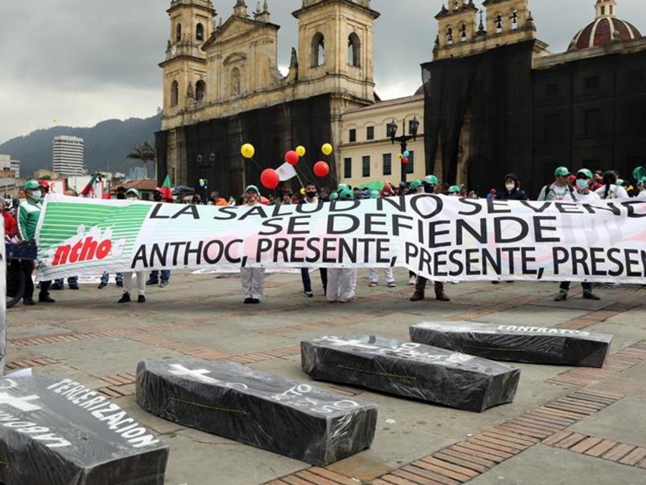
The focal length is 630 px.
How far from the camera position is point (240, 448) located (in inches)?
134

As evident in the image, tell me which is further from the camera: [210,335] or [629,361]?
[210,335]

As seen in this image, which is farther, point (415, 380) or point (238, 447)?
point (415, 380)

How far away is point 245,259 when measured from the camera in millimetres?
8758

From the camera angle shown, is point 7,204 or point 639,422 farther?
point 7,204

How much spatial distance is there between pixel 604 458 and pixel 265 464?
5.79 feet

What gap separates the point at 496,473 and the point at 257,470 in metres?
1.18

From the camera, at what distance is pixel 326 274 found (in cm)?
1072

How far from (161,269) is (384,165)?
151 ft

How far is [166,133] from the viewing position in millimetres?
68865

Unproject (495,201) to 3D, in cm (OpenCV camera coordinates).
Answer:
(257, -61, 949)

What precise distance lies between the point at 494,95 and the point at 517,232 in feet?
110

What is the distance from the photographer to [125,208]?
31.2ft

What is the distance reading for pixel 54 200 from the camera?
938 centimetres

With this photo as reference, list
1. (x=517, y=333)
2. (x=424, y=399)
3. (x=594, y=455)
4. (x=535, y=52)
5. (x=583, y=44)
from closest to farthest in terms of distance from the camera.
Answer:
(x=594, y=455)
(x=424, y=399)
(x=517, y=333)
(x=535, y=52)
(x=583, y=44)

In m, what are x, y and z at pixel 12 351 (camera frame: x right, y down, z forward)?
(-2.96, 1.04, 5.84)

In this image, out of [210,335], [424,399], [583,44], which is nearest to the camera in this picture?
[424,399]

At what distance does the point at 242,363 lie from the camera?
5.36 m

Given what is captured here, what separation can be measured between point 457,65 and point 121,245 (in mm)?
36535

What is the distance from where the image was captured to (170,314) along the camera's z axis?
829 cm

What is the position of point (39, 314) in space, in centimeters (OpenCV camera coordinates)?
(-388, 98, 839)

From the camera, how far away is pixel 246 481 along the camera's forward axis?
2989mm

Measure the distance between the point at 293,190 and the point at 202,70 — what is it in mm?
29754
